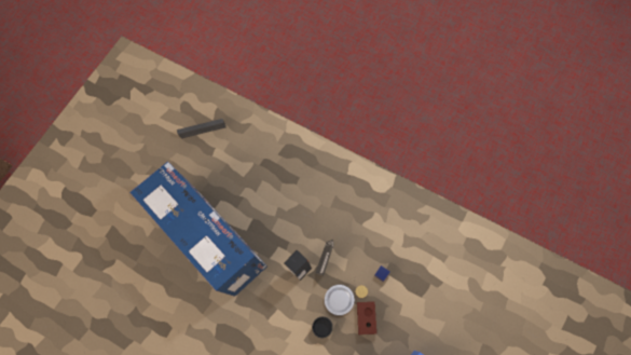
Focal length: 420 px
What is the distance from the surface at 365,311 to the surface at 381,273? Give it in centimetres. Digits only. 8.4
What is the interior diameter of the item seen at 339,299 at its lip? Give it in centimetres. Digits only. 5.4
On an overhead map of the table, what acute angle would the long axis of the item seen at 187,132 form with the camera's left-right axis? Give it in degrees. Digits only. 14
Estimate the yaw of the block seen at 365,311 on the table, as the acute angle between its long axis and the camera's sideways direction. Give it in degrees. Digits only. 89
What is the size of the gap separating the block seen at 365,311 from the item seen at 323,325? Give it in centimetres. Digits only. 5.1
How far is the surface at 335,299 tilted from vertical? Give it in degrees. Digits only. 89
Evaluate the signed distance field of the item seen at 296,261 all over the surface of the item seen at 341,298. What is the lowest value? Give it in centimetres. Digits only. 5.7
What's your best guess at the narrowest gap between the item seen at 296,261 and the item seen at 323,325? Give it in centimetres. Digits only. 8.6
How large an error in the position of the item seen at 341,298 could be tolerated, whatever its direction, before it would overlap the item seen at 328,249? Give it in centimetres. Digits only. 3.0
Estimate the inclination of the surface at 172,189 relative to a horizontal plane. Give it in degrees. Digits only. 0
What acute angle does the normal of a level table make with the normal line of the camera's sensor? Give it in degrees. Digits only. 20
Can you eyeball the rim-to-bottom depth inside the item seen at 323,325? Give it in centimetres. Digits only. 1.9
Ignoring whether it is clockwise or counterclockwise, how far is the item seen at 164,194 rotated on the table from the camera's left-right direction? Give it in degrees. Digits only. 47
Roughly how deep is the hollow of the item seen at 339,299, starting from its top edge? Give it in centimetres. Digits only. 0.7
